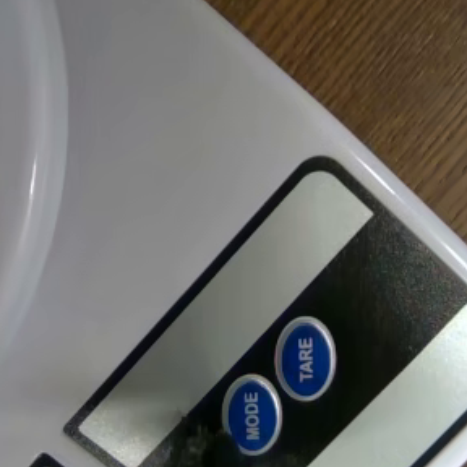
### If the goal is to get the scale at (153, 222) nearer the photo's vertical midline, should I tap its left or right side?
Left.

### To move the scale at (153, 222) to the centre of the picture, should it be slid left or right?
Right.

